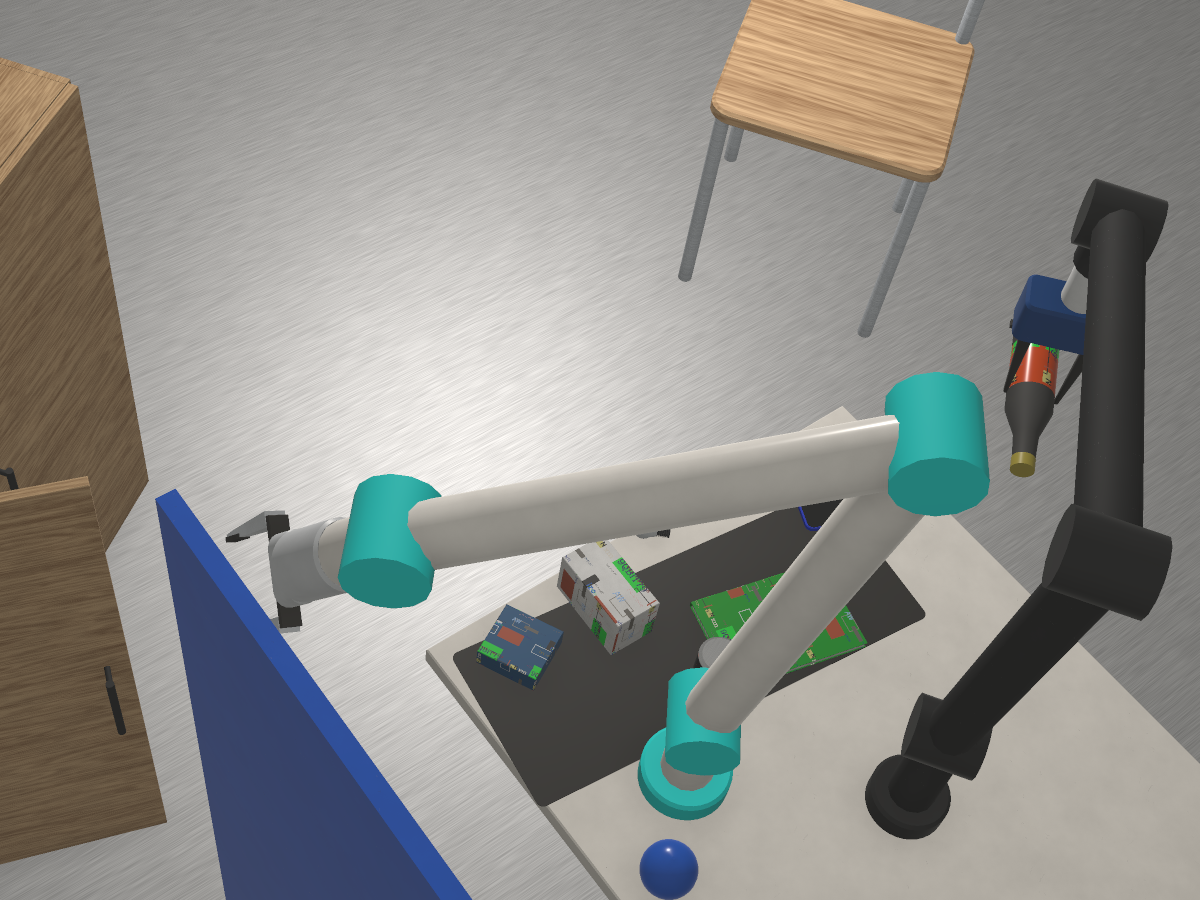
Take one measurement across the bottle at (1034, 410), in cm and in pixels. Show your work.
Physical size ≈ 5.7 cm
Endpoints: (1005, 407), (1052, 412)
Size in the image = √((1052 − 1005)² + (412 − 407)²) = 47 px
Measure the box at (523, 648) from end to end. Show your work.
Physical size ≈ 8.1 cm
Endpoints: (490, 632), (549, 661)
Size in the image = √((549 − 490)² + (661 − 632)²) = 66 px
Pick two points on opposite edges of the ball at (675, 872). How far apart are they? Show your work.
Physical size ≈ 6.5 cm
Endpoints: (642, 856), (695, 882)
Size in the image = √((695 − 642)² + (882 − 856)²) = 59 px
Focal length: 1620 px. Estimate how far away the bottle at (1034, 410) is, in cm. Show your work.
Depth = focal length × physical size / size in the image = 1620 × 5.7 / 47 = 196.5 cm
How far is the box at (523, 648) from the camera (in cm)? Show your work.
Depth = focal length × physical size / size in the image = 1620 × 8.1 / 66 = 198.8 cm
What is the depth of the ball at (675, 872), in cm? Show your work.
Depth = focal length × physical size / size in the image = 1620 × 6.5 / 59 = 178.5 cm
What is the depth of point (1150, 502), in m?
3.10
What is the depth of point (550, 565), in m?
2.85
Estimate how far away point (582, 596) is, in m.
2.01
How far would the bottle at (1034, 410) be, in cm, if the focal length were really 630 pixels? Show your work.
Depth = focal length × physical size / size in the image = 630 × 5.7 / 47 = 76.4 cm
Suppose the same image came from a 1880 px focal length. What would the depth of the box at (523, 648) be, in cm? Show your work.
Depth = focal length × physical size / size in the image = 1880 × 8.1 / 66 = 230.7 cm
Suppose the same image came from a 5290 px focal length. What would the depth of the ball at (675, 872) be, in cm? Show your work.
Depth = focal length × physical size / size in the image = 5290 × 6.5 / 59 = 582.8 cm
